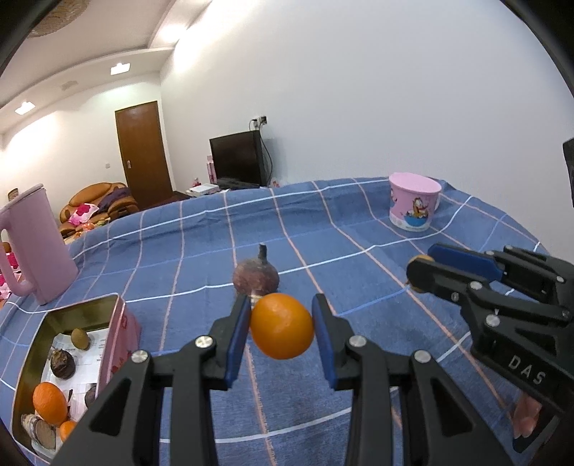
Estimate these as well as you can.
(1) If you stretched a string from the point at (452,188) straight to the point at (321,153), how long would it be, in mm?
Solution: 1006 mm
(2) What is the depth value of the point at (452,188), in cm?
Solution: 36.9 cm
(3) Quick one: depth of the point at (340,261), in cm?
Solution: 28.2 cm
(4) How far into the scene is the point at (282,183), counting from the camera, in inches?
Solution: 64.8 in
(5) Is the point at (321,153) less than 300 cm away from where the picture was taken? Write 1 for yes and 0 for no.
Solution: 1
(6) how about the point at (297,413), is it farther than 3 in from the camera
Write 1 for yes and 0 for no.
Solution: 1
